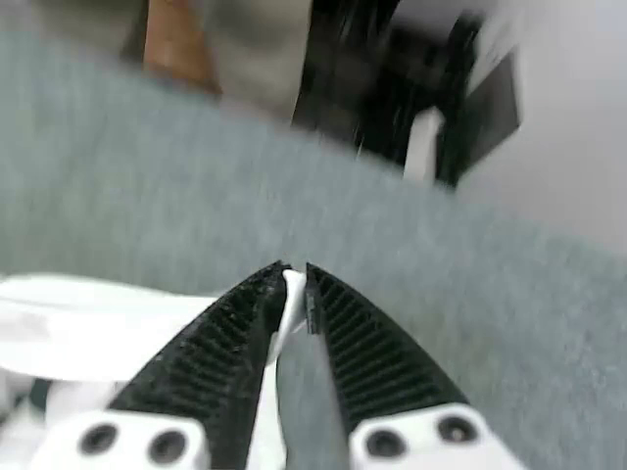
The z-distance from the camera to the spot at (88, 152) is 34.4 centimeters.
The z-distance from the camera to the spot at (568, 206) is 67.3 centimeters.
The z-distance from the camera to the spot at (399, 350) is 9.8 centimeters.
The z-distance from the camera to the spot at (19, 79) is 36.5 centimeters.
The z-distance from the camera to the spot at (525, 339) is 35.1 centimeters.
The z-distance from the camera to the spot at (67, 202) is 32.0 centimeters.
